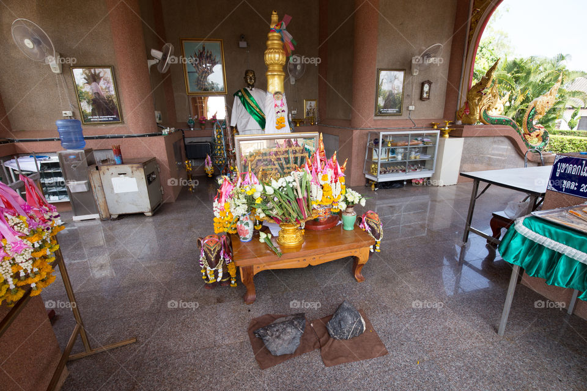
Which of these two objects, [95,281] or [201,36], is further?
[201,36]

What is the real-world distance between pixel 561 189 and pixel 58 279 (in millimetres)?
4865

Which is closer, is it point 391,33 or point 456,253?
point 456,253

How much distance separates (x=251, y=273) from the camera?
2.44 m

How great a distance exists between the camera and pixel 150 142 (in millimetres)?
5070

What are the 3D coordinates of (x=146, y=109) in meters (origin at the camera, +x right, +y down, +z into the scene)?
(-2.69, -1.57, 4.94)

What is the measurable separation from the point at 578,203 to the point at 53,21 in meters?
7.28

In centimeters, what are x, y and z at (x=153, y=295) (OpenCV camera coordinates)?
(-139, 99, 267)

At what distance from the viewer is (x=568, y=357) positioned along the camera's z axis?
1.94 metres

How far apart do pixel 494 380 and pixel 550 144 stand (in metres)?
16.0

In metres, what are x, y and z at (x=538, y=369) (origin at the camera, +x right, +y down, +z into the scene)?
(1.68, 1.20, 1.86)

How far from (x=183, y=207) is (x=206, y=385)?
3.81 metres

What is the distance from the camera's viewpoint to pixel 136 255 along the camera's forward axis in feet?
11.2

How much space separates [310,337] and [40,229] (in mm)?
1879

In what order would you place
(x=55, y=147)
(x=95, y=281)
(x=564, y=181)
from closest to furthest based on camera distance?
(x=564, y=181), (x=95, y=281), (x=55, y=147)

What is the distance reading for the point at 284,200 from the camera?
2422 millimetres

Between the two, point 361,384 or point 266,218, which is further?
point 266,218

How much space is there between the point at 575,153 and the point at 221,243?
3069 mm

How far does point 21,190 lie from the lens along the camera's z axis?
356 cm

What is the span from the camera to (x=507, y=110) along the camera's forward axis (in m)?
12.0

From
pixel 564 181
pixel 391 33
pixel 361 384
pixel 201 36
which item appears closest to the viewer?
pixel 361 384

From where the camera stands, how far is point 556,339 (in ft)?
6.86

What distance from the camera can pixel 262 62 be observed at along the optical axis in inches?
311
